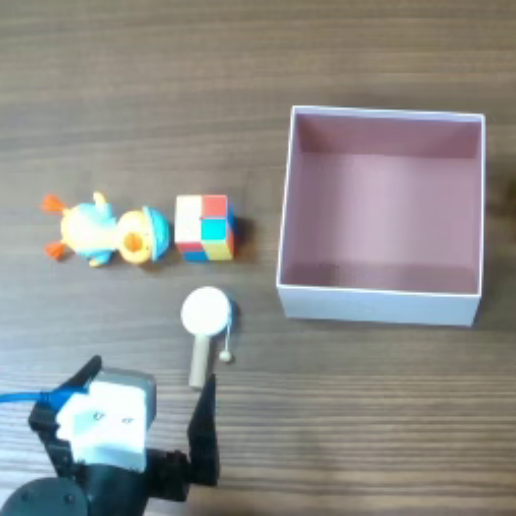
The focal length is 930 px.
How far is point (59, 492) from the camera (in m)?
0.600
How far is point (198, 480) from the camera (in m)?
0.752
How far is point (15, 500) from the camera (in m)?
0.596
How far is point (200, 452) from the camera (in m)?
0.722
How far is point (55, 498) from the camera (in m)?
0.597
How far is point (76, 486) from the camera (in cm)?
60.3
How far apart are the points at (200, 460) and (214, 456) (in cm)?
1.2
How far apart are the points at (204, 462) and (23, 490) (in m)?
0.156
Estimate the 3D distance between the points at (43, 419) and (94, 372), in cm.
7.6
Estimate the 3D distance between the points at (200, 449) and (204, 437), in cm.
1.9
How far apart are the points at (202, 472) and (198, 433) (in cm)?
4.8
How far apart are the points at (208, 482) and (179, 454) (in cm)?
6.3
